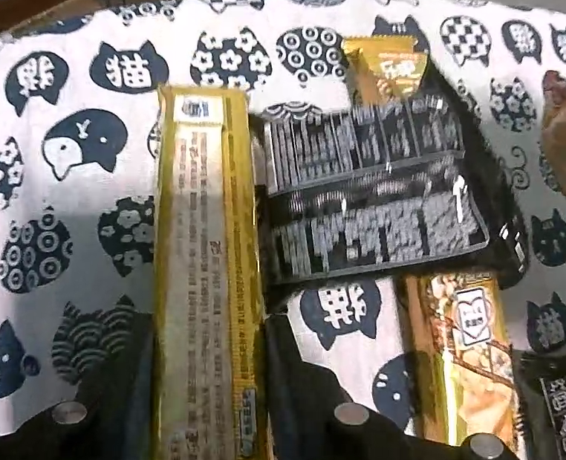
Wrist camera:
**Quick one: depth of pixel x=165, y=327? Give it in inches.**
Looks like 4.4 inches.

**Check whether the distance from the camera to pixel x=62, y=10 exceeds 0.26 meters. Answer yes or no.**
yes

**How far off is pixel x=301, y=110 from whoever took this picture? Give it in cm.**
22.5 centimeters.

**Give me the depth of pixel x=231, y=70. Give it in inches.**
Approximately 8.6 inches.

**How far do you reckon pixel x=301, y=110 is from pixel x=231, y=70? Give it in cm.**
Looks like 4.1 centimeters.

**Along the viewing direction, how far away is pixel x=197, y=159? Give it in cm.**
Estimated at 14.1 centimeters.

